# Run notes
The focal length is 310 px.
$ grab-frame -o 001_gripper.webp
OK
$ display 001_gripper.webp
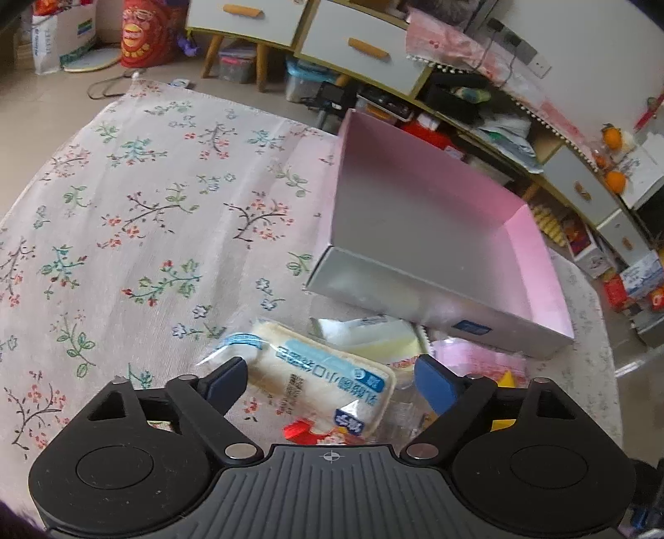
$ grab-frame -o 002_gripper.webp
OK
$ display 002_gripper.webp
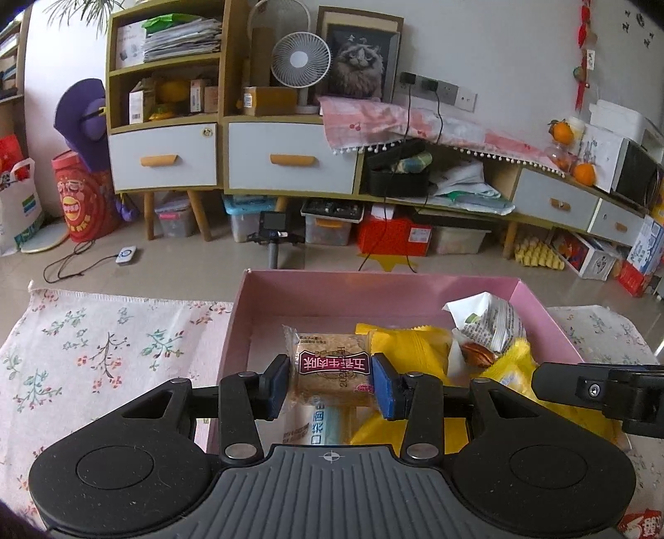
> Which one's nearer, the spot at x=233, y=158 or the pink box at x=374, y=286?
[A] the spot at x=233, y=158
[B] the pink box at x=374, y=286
B
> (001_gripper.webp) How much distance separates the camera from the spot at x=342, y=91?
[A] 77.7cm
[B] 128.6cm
A
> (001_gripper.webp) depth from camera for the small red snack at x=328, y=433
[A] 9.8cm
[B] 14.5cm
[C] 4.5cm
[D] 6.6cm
B
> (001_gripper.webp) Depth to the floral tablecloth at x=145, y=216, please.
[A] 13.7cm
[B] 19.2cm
B
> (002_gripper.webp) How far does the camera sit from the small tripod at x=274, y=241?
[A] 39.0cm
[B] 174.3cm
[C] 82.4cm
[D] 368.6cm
C
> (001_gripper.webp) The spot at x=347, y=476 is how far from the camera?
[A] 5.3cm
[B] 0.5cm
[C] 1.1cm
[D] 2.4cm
A
